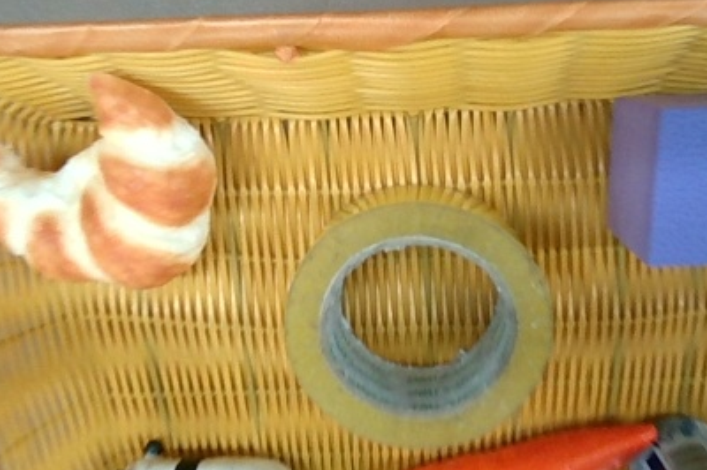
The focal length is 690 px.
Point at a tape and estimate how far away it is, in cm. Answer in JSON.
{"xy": [393, 403], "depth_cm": 30.5}
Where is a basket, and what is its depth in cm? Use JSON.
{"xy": [483, 103], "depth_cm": 30.4}
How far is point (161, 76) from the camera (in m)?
0.272
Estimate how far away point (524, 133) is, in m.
0.313
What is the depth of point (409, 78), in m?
0.278
